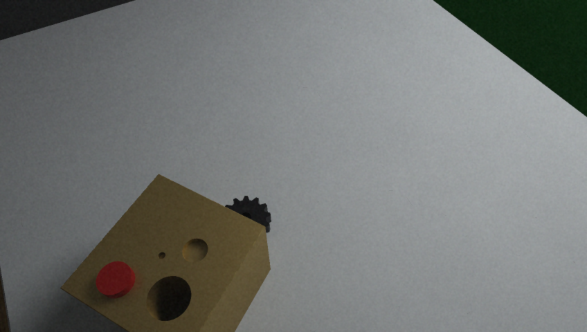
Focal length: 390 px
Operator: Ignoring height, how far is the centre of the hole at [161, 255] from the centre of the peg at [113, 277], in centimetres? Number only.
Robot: 2.7
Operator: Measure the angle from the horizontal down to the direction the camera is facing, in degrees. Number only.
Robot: 56
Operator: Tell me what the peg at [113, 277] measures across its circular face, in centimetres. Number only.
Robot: 1.9
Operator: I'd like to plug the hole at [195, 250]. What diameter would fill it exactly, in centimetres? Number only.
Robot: 1.5
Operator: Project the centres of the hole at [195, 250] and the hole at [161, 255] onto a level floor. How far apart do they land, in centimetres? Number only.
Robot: 2.0
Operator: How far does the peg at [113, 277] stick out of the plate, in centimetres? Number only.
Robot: 0.7
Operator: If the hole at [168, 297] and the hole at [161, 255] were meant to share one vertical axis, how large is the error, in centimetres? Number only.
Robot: 2.6
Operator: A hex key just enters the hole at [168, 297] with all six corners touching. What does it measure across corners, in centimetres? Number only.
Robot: 2.5
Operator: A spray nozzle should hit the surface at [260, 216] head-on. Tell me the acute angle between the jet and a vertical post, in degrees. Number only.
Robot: 0
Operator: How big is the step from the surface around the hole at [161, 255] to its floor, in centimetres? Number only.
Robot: 0.3
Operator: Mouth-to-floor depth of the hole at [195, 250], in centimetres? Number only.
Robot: 0.5
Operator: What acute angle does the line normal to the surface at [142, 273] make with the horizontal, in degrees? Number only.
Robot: 90
